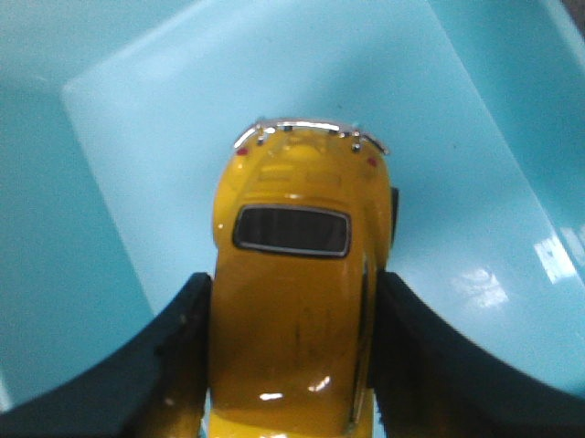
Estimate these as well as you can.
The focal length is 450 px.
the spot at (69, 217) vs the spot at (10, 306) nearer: The spot at (10, 306).
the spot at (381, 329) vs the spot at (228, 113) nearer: The spot at (381, 329).
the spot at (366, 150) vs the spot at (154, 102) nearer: The spot at (366, 150).
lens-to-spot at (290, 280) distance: 4 in.
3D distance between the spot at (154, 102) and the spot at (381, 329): 9 in.
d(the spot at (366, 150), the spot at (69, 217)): 7 in.
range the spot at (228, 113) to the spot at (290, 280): 7 in.
